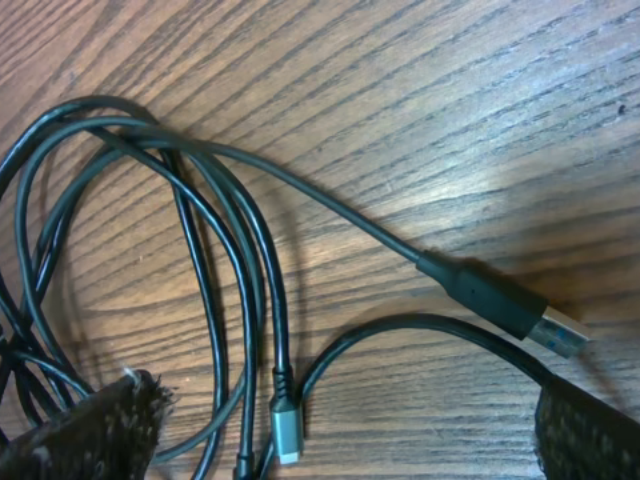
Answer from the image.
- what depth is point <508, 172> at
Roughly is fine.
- about 12 centimetres
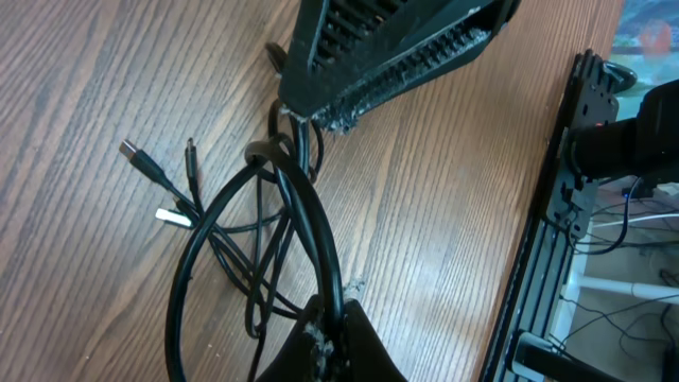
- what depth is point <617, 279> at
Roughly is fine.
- about 155 centimetres
